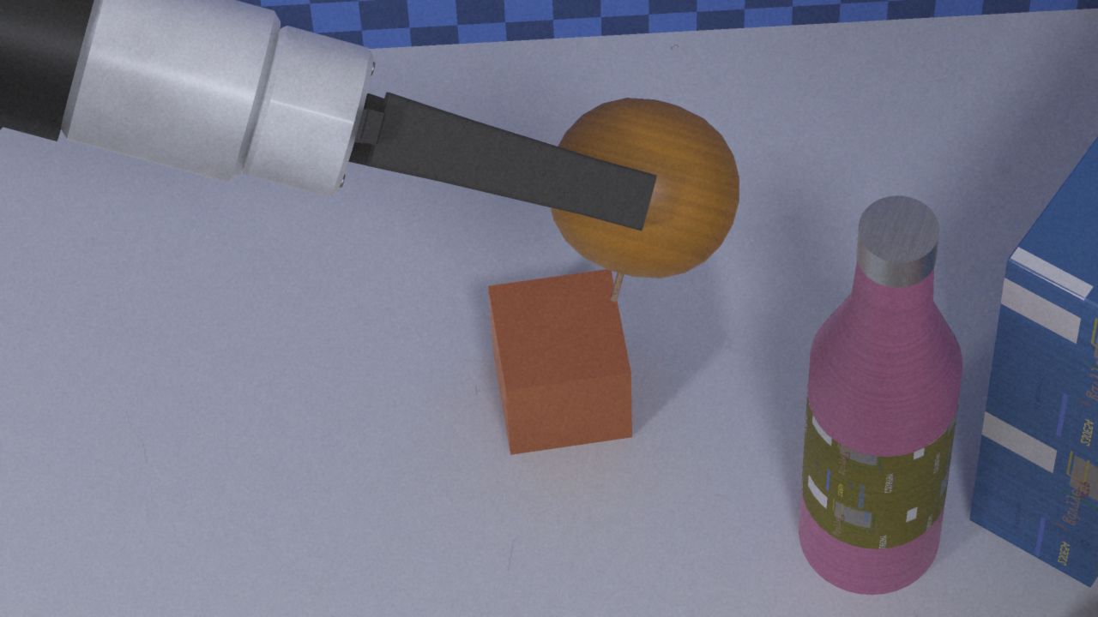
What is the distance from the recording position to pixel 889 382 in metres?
1.376

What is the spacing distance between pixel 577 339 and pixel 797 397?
0.356 ft

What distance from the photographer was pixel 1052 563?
1.508 m

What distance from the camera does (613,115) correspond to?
1.233 m

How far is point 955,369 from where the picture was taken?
4.575 ft

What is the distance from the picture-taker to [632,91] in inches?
64.97

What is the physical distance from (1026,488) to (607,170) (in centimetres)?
34.3

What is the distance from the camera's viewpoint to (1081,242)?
1.356m

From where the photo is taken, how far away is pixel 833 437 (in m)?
1.413

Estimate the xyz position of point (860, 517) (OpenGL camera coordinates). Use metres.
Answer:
(0.126, -0.085, -1.451)

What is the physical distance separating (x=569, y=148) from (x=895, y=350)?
0.194 meters

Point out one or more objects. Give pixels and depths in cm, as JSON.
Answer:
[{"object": "cube", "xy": [561, 362], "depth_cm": 150.9}]

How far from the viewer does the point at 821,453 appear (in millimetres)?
1432

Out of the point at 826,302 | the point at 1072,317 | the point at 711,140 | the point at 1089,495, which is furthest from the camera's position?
the point at 826,302

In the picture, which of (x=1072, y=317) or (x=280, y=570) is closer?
(x=1072, y=317)

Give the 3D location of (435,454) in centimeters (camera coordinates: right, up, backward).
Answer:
(-4.9, -6.3, -154.8)

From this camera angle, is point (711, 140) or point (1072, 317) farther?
point (1072, 317)

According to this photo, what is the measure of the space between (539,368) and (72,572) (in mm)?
217
